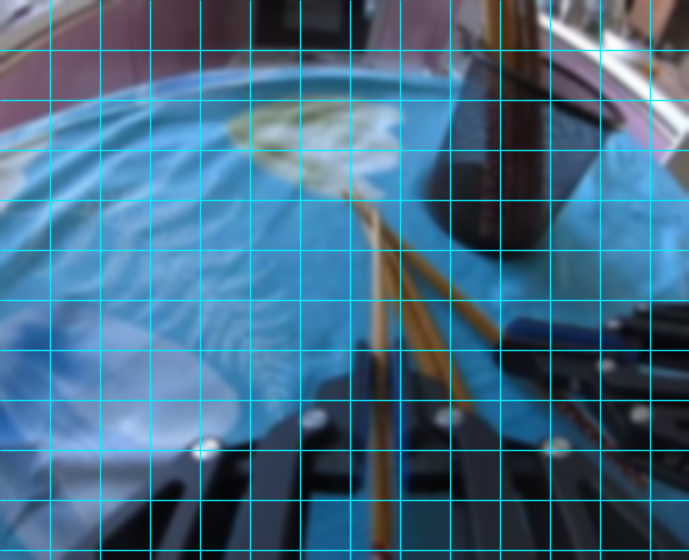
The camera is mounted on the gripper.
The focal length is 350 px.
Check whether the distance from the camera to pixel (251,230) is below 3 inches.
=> nope
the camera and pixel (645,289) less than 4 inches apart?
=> nope
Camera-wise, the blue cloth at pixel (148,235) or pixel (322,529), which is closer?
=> pixel (322,529)
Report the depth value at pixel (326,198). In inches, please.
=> 7.5 inches
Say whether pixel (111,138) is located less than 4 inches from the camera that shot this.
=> nope
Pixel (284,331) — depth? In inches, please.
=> 5.6 inches
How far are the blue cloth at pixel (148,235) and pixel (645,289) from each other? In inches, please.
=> 12.6 inches
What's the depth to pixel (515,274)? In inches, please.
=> 7.0 inches
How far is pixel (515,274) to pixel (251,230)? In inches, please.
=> 5.7 inches
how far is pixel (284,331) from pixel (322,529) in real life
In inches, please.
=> 3.2 inches
